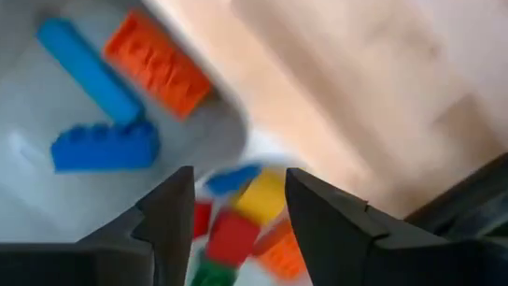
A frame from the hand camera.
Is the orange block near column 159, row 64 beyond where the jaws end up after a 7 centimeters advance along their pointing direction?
yes
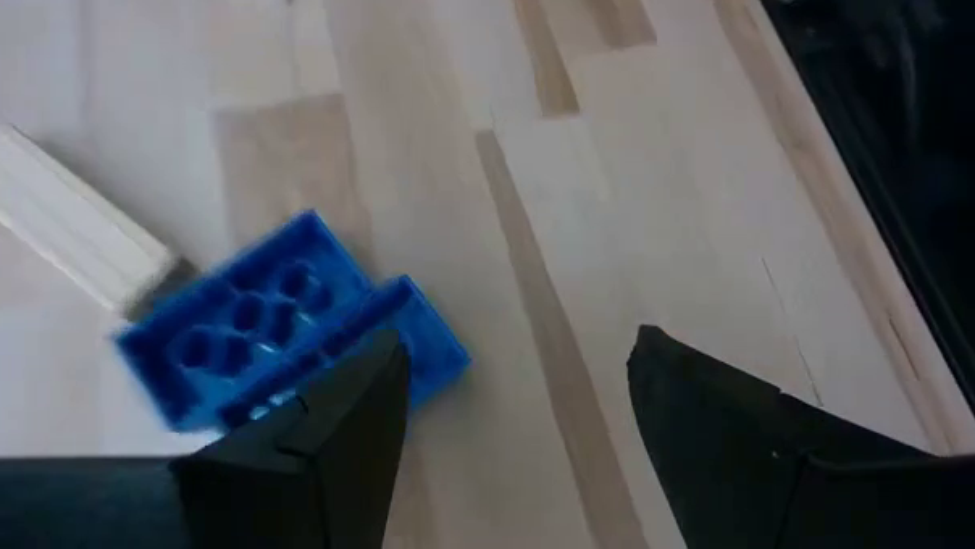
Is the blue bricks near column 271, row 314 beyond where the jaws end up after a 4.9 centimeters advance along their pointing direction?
no
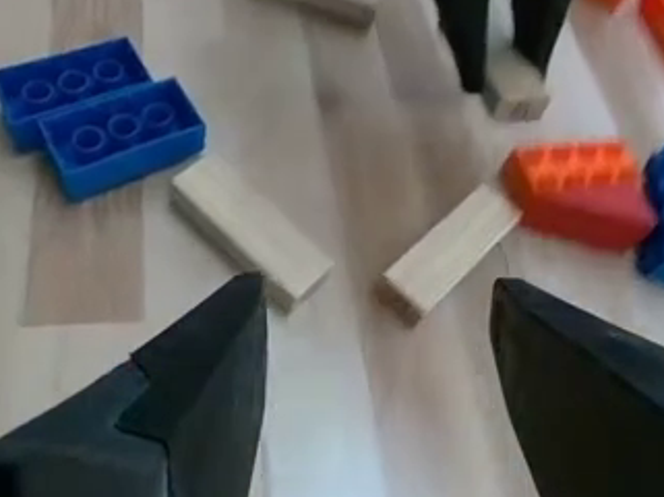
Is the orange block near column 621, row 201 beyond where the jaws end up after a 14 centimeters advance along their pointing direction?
yes
